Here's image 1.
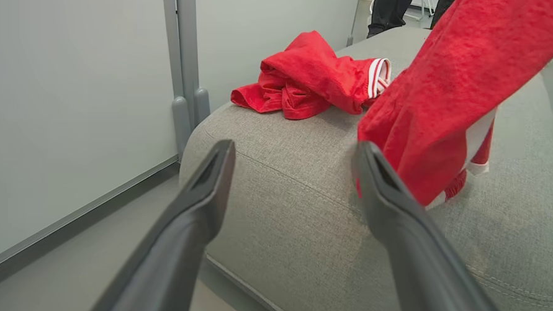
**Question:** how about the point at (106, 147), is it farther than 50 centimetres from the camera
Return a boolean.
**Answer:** true

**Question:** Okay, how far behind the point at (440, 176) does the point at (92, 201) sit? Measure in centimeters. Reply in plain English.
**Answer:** 44.4 centimetres.

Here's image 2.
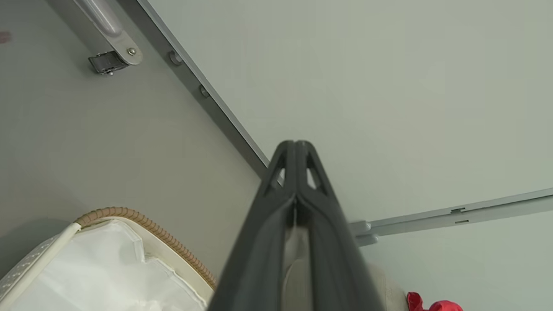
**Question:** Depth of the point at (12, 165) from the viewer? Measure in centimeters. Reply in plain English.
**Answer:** The camera is 41.0 centimetres from the point at (12, 165).

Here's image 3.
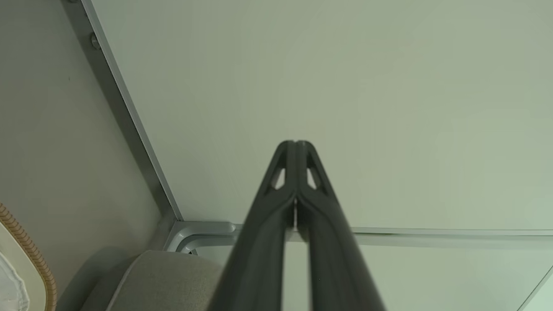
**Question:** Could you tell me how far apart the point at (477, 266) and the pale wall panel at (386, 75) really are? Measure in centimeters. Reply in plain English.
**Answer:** Approximately 68.0 centimetres.

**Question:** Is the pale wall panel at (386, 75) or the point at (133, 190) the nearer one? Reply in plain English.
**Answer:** Going with the pale wall panel at (386, 75).

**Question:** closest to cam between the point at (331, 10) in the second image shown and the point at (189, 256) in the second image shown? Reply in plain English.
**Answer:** Closer: the point at (189, 256) in the second image shown

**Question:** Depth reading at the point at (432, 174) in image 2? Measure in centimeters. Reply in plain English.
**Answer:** It's 73.4 centimetres away.

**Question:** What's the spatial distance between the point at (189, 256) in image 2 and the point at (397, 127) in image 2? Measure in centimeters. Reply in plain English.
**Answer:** Straight line: 49.8 centimetres.

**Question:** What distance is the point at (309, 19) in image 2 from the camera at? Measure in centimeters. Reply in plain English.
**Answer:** Roughly 54.2 centimetres.

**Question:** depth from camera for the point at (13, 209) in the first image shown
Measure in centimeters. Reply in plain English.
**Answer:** Looks like 52.1 centimetres.

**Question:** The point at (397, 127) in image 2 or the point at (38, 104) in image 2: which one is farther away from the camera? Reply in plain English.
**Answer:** The point at (397, 127) in image 2 is farther.

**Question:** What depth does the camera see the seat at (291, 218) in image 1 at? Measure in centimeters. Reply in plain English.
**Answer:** Somewhere near 37.0 centimetres.

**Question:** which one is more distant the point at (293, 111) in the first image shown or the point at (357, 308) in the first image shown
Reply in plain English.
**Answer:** Farther: the point at (293, 111) in the first image shown

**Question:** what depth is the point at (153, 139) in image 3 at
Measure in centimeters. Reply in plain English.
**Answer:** Somewhere near 73.8 centimetres.

